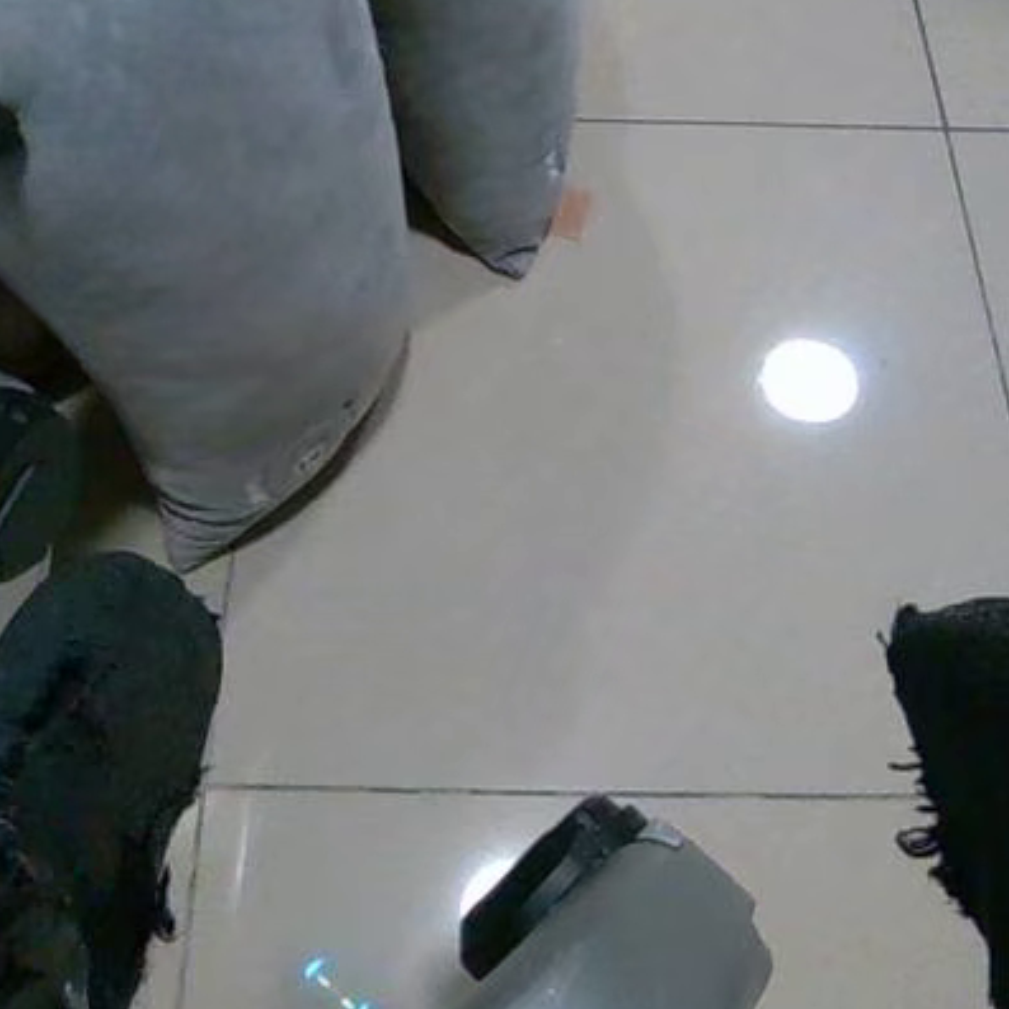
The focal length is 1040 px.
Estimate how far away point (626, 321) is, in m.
0.806
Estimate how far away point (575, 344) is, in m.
0.798
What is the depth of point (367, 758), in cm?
67.8
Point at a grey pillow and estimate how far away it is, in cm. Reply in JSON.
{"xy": [194, 217], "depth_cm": 47.2}
